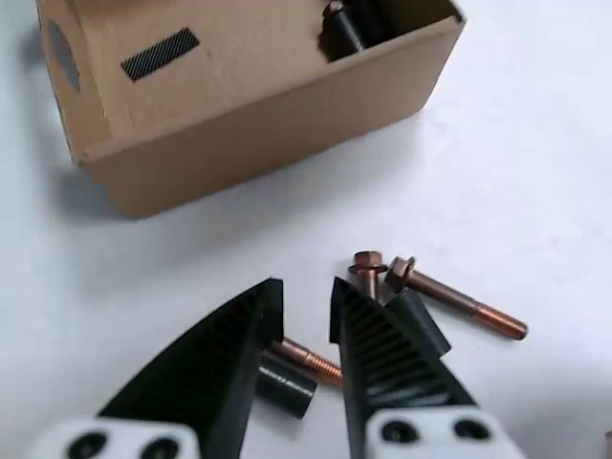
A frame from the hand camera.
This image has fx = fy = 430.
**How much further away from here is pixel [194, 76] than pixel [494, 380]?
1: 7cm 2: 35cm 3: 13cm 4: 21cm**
1

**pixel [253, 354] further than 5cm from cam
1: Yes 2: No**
1

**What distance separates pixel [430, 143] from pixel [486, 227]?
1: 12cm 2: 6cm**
2

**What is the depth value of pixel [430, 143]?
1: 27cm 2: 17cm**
1

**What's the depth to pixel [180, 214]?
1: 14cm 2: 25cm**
2

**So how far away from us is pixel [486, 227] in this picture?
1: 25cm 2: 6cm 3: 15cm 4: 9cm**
1

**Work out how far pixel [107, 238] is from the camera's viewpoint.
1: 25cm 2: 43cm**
1

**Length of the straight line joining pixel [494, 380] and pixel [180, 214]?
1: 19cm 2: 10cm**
1

